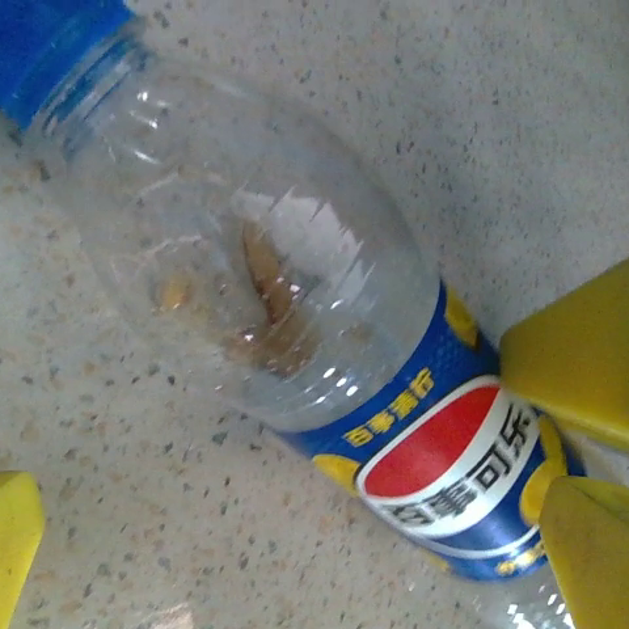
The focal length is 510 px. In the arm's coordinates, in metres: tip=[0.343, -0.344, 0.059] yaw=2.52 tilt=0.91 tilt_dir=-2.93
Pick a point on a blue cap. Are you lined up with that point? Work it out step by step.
Blue cap: pixel (16, 46)
Going straight down, the gripper lands at: (174, 471)
Error right in the image ≈ -0.046 m
Error up in the image ≈ 0.084 m
Image right, in the arm's axes = (cos(yaw), sin(yaw)) = (cos(2.52), sin(2.52)) = (-0.813, 0.582)
Image up, in the arm's axes = (-sin(yaw), cos(yaw)) = (-0.582, -0.813)
Move = error right * image right + error up * image up = -0.046 * (-0.813, 0.582) + 0.084 * (-0.582, -0.813) = (-0.011, -0.095) m
New position = tip + move = (0.343, -0.344) + (-0.011, -0.095) = (0.332, -0.439) m
Distance to move = sqrt((-0.011)^2 + (-0.095)^2) = 0.096 m
Lined up (within 0.02 m)? 0.096 >= 0.02, so no
